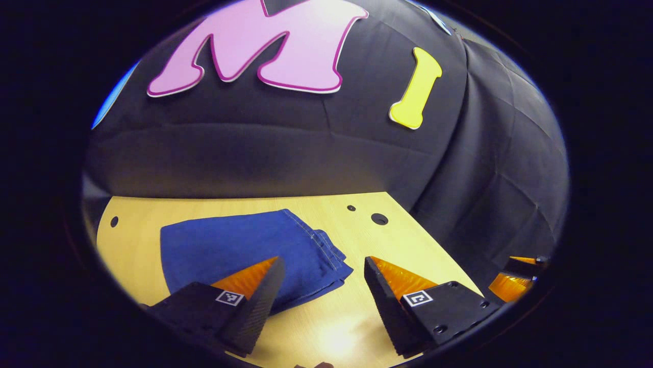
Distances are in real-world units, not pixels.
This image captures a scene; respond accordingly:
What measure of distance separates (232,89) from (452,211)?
1.020 meters

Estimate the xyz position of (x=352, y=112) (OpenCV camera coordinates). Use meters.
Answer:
(0.066, -0.212, 0.367)

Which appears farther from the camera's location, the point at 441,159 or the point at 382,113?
the point at 441,159

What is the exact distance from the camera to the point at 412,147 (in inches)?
20.88

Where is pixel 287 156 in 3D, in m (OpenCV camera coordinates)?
(-0.097, -0.089, 0.403)

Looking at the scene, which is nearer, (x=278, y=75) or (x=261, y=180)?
(x=278, y=75)

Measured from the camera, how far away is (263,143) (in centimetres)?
35.5

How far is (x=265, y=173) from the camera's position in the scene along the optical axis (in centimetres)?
41.8

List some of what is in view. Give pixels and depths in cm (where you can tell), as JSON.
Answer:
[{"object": "table", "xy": [408, 245]}, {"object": "jeans", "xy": [245, 248], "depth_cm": 31.6}]

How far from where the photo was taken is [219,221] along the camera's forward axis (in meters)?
0.354

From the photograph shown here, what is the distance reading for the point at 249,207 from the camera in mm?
445

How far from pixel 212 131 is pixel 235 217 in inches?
10.06

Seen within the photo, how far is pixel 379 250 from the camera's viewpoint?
0.418 m

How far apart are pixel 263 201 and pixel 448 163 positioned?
829 millimetres

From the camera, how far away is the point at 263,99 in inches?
11.04

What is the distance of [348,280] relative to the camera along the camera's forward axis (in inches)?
12.36

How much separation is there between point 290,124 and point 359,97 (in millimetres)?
187

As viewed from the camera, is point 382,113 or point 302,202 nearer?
point 382,113
